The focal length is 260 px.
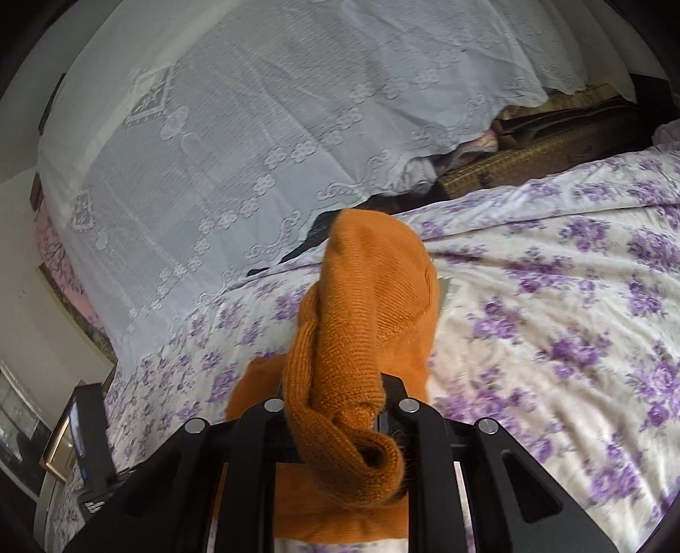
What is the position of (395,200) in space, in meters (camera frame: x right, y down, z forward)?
(0.108, -0.185, 0.510)

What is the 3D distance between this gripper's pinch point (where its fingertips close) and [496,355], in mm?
132

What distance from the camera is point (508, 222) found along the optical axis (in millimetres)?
246

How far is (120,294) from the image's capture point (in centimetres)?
62.7

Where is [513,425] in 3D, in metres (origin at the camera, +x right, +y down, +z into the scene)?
(0.115, 0.091, 0.131)

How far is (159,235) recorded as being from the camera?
1.826ft

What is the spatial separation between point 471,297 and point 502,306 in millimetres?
35

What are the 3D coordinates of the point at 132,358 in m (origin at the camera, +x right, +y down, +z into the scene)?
(-0.717, 0.234, 0.658)

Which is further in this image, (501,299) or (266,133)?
(266,133)

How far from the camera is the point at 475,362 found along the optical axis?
0.19m

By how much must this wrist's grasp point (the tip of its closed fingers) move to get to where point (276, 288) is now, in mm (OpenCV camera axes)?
(-114, -40, 304)

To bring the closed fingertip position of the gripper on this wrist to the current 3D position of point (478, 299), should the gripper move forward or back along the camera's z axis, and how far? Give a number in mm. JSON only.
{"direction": "forward", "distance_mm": 98}

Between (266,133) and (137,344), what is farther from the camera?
(137,344)

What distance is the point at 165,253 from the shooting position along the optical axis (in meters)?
0.58

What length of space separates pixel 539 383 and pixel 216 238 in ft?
2.13

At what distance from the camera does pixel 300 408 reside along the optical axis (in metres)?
0.07

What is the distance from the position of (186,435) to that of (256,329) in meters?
0.32

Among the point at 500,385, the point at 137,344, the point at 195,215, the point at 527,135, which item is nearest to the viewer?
the point at 500,385

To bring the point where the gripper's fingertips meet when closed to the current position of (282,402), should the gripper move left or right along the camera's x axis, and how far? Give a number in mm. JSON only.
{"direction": "left", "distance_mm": 22}

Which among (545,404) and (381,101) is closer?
(545,404)

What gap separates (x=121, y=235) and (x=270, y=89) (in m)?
0.57

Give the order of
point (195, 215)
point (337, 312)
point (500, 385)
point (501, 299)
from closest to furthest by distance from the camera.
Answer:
point (337, 312)
point (500, 385)
point (501, 299)
point (195, 215)

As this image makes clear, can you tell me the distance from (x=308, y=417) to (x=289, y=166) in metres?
0.51

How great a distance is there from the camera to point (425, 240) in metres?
0.31

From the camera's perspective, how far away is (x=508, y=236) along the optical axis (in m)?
0.24

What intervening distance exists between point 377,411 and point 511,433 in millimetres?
126

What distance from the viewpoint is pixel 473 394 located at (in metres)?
0.17
